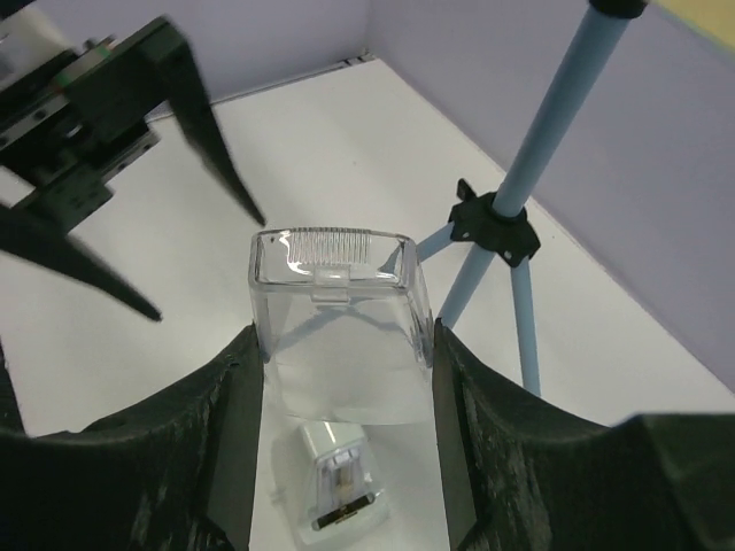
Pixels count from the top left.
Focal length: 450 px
Which is the more distant of the point at (53, 281) and the point at (192, 377)? Reply in plain English.
In this photo, of the point at (53, 281) and the point at (192, 377), the more distant one is the point at (53, 281).
For this image, determine the depth of the point at (524, 196). Answer in mm. Reply in plain English.
The camera's distance to the point at (524, 196) comes out to 282 mm.
Depth-wise, the point at (457, 331) or the point at (404, 304): which comes first? Reply in plain English.
Between the point at (404, 304) and the point at (457, 331), the nearer to the camera turns out to be the point at (404, 304).
Measure the straight-line distance from the point at (53, 281) to the point at (192, 377). Answer in mm. Reply in plain English.
A string stretched from the point at (53, 281) to the point at (192, 377) would measure 557 mm.
depth of the point at (0, 161)
Answer in mm. Reply in plain English.
Relative to the camera, the point at (0, 161) sits at a depth of 214 mm.
Find the real distance, not the image one, between the point at (404, 304) and the point at (524, 196). Answer in mm. Reply in plain English.
The distance separating the point at (404, 304) and the point at (524, 196) is roughly 197 mm.
Give the depth of the point at (517, 402) relative to the camera. Answer in mm. Reply in plain English.
The picture puts the point at (517, 402) at a depth of 84 mm.
So how far is the point at (457, 331) from the point at (0, 161)? Answer in mm. Reply in plain English.
Going straight from the point at (457, 331) to the point at (0, 161) covers 465 mm.
